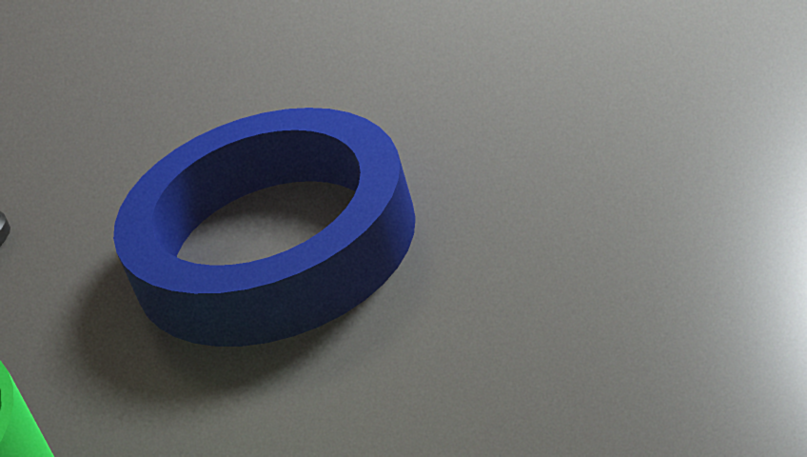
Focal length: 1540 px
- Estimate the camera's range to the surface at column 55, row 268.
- Depth: 575 mm.
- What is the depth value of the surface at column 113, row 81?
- 677 mm.
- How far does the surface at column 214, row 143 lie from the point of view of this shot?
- Its depth is about 572 mm.
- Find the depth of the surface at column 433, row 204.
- Roughly 551 mm from the viewpoint.
